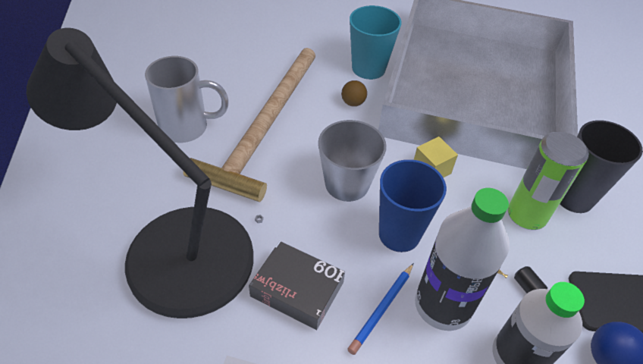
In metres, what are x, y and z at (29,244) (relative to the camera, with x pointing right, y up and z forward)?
(-0.354, -0.076, 0.664)

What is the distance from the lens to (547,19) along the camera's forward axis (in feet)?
3.002

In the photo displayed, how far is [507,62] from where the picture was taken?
3.048 ft

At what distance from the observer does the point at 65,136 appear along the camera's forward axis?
77.9cm

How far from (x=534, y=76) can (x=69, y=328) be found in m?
0.778

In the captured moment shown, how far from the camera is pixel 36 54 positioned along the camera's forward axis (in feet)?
6.904

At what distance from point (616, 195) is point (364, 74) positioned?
40.8 centimetres

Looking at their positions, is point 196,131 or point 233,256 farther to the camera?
point 196,131

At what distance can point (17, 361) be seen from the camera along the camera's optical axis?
1.880ft

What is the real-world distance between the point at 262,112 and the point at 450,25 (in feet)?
1.318

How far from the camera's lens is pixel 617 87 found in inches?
35.61

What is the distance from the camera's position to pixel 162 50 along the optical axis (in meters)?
0.913

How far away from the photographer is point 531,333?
0.518 metres

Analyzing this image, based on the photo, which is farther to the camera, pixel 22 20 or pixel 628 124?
pixel 22 20

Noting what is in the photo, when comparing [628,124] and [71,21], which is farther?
[71,21]

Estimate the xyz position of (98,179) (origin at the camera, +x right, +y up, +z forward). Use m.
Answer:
(-0.299, 0.004, 0.733)

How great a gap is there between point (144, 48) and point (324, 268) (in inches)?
20.59
